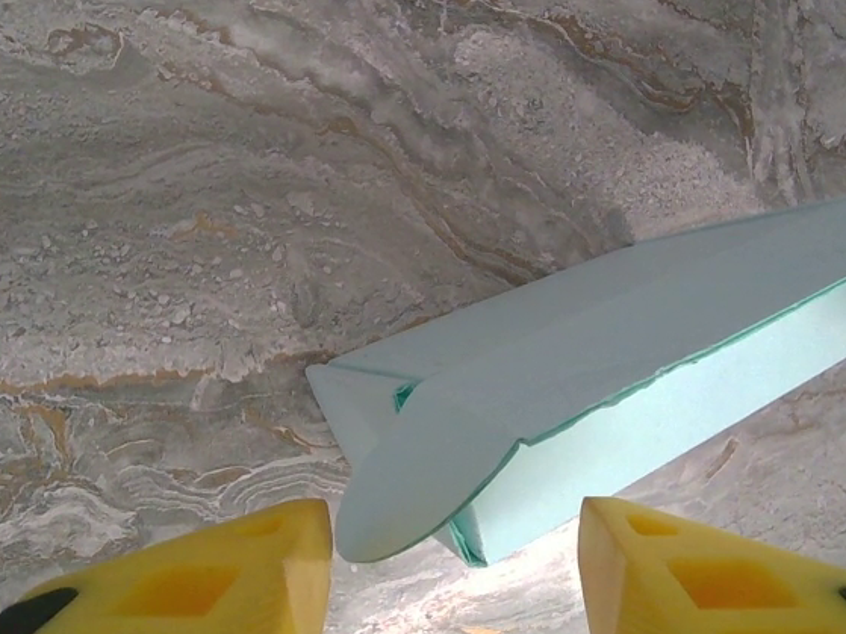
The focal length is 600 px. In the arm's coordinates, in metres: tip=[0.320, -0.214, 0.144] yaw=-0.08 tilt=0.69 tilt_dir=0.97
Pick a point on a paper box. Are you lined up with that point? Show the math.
Paper box: at (550, 392)
Going straight down, the gripper lands at: (450, 531)
Error right in the picture ≈ 0.016 m
Error up in the picture ≈ 0.022 m
Picture right, in the arm's axes = (cos(yaw), sin(yaw)) = (cos(-0.08), sin(-0.08)) = (0.997, -0.080)
Picture up, in the arm's axes = (-sin(yaw), cos(yaw)) = (0.080, 0.997)
Move = error right · picture right + error up · picture up = 0.016 · (0.997, -0.080) + 0.022 · (0.080, 0.997) = (0.018, 0.021) m
Target = tip + move = (0.320, -0.214) + (0.018, 0.021) = (0.338, -0.193) m
Length of the move = √(0.018² + 0.021²) = 0.028 m
Lined up (within 0.02 m)? 0.028 ≥ 0.02, so no
